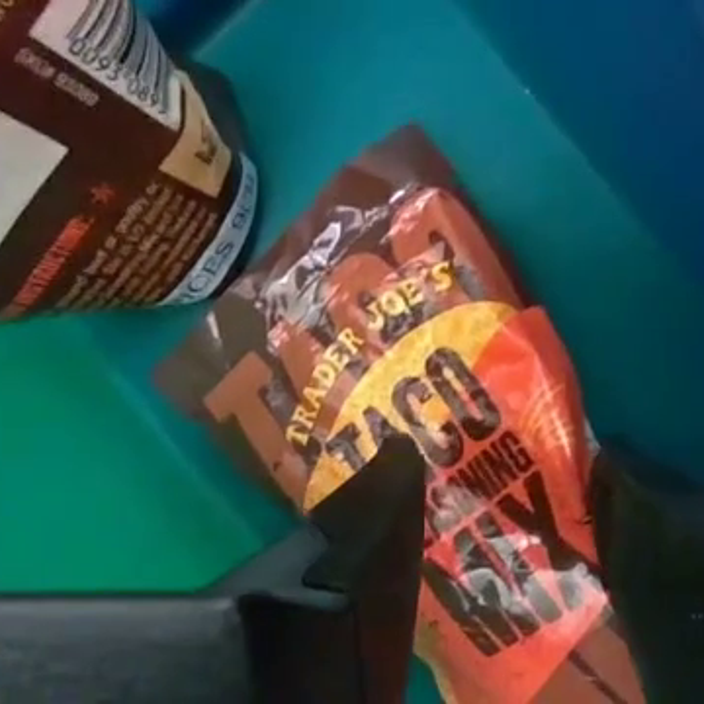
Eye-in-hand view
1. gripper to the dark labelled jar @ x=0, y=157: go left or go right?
left
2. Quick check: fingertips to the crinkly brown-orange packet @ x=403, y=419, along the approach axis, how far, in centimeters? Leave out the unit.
0.5
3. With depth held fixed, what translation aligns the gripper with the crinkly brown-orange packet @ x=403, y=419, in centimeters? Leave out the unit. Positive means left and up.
+1.8, +0.7
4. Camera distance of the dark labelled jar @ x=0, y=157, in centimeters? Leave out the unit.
7.6
